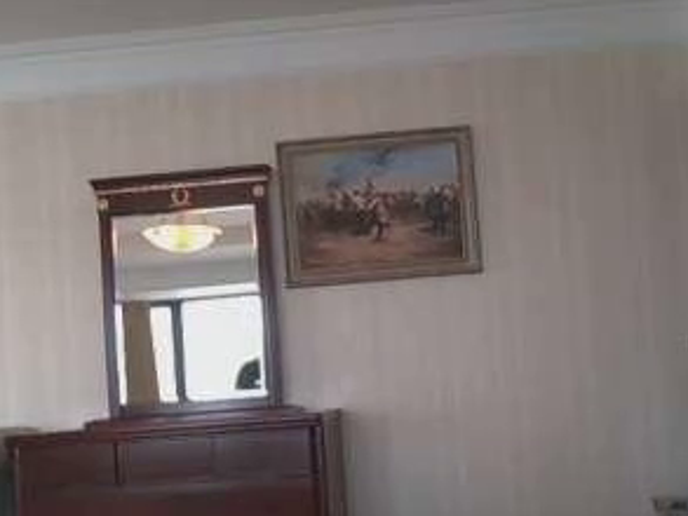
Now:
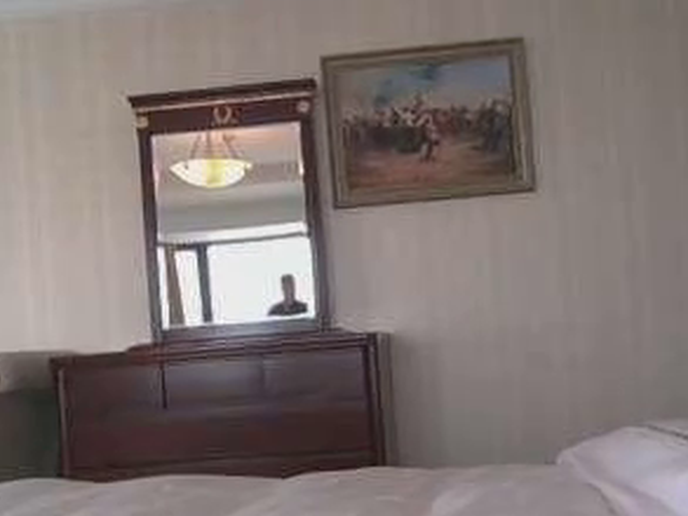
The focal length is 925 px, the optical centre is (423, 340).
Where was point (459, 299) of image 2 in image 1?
[407, 376]
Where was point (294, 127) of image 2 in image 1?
[249, 210]
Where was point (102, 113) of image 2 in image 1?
[64, 195]
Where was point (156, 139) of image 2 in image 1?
[116, 221]
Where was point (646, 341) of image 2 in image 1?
[589, 417]
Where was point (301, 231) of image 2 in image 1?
[255, 310]
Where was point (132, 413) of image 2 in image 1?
[85, 491]
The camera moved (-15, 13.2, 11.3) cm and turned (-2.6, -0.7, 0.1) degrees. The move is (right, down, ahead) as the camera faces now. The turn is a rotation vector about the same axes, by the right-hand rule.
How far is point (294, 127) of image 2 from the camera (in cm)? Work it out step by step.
Match in image 1: (249, 210)
Lens distortion: small
Without the rotation = (249, 210) rotated by (2.6, 0.7, -0.1) degrees = (259, 168)
Disparity in y = 168 - 127 = 41 px
Pixels from centre = 168 - 340 = -172 px
Depth = (focal length * move down - pixels from centre * move ahead) / disparity = (925 * 13.2 - (-172) * 11.3) / 41 = (12210 - (-1943.6)) / 41 = 14153.6 / 41 = 345.2 cm
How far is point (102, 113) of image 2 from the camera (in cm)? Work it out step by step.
Match in image 1: (64, 195)
Lens distortion: small
Without the rotation = (64, 195) rotated by (2.6, 0.7, -0.1) degrees = (74, 153)
Disparity in y = 153 - 113 = 40 px
Pixels from centre = 153 - 340 = -187 px
Depth = (focal length * move down - pixels from centre * move ahead) / disparity = (925 * 13.2 - (-187) * 11.3) / 40 = (12210 - (-2113.1)) / 40 = 14323.1 / 40 = 358.1 cm
